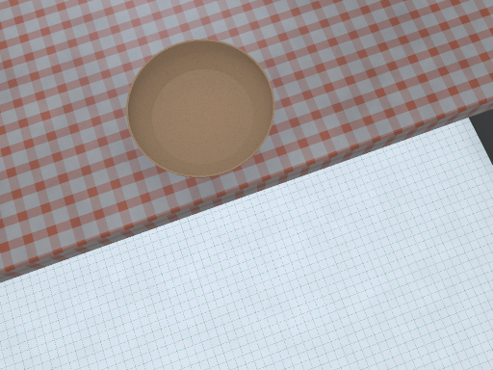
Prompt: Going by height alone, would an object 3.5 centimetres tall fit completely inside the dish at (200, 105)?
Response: No

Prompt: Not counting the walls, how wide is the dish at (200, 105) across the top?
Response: About 11.2 centimetres

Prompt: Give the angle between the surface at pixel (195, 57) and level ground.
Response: About 46 deg

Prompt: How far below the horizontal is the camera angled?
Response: About 75 deg

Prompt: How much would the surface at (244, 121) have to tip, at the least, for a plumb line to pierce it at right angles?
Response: About 0 deg

